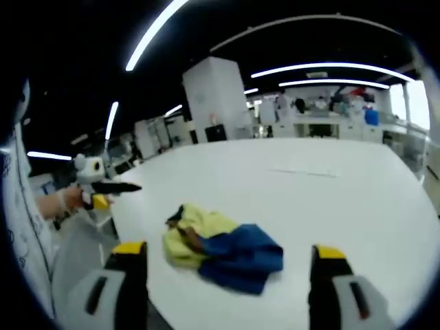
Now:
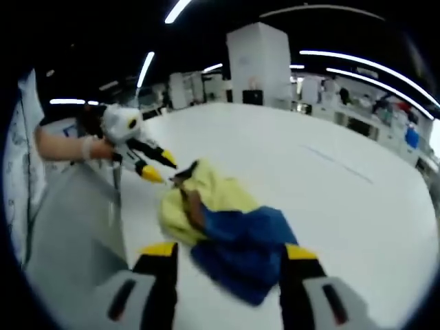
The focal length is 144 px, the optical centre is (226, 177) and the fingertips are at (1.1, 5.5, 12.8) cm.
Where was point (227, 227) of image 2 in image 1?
[220, 245]
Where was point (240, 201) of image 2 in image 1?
[224, 225]
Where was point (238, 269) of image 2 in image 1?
[236, 270]
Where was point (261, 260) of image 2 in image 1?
[250, 259]
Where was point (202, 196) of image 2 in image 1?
[195, 229]
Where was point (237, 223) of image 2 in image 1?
[226, 240]
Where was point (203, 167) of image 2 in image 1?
[189, 209]
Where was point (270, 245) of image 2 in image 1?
[252, 247]
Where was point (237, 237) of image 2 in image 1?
[228, 249]
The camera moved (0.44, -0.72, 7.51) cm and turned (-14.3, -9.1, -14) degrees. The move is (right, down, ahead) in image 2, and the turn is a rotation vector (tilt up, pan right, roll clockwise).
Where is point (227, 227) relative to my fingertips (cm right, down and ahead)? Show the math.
Same point in image 1: (220, 245)
Lens distortion: too large to triangulate
Depth by eye ≈ 17.1 cm
Right of the camera ≈ 0.2 cm
Down from the camera ≈ 6.2 cm
From the fingertips = (right, down, depth) − fingertips = (0.2, 6.2, 17.1) − (1.1, 5.5, 12.8) = (-0.9, 0.7, 4.3) cm
Would closing now pinch that exact spot? no
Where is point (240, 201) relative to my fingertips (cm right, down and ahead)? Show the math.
Same point in image 1: (224, 225)
Lens distortion: too large to triangulate
Depth by eye ≈ 21.3 cm
Right of the camera = (x − centre x) × depth ÷ focal length = (240 − 226) × 21.3 ÷ 144 = 2.1 cm
Down from the camera = (y − centre y) × depth ÷ focal length = (201 − 177) × 21.3 ÷ 144 = 3.6 cm
From the fingertips = (right, down, depth) − fingertips = (2.1, 3.6, 21.3) − (1.1, 5.5, 12.8) = (1.0, -1.9, 8.5) cm
Would closing now pinch that exact spot? no
